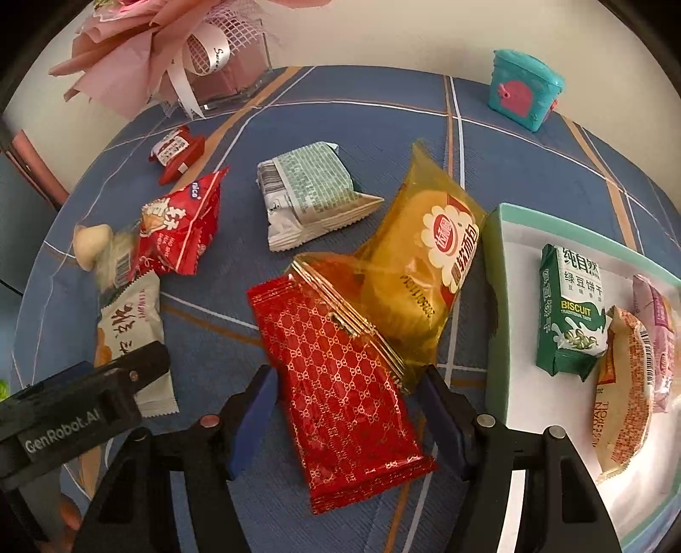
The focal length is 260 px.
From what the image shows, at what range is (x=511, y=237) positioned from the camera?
0.132 metres

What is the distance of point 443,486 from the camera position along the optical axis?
0.311ft

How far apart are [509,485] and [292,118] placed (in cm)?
28.8

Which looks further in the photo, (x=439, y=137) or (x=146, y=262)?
(x=439, y=137)

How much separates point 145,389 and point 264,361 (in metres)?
0.076

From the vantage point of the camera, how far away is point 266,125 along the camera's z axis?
20.4 cm

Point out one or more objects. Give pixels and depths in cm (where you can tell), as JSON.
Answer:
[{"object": "yellow bread packet", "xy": [426, 264], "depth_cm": 9.6}, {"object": "mint-edged white tray", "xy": [498, 298], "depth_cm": 10.9}, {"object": "green biscuit packet", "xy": [570, 306]}, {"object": "grey-green wrapped bar", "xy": [307, 192], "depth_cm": 13.2}, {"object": "red gold-patterned packet", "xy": [341, 383], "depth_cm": 10.3}, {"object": "teal toy box", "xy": [524, 87]}]

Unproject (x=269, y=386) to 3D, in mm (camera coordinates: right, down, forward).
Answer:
(-30, 35, 97)

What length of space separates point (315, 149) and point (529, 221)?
0.139 meters

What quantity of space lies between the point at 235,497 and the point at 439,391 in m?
0.114

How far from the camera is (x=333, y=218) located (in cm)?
14.1

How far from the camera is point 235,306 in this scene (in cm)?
13.7

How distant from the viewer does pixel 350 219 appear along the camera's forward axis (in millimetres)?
145

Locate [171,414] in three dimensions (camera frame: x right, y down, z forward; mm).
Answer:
(-99, 66, 115)

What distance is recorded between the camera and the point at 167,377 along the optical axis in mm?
117

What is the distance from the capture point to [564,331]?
92mm

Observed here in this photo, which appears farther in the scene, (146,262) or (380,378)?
(146,262)

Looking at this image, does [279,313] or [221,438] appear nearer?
[221,438]
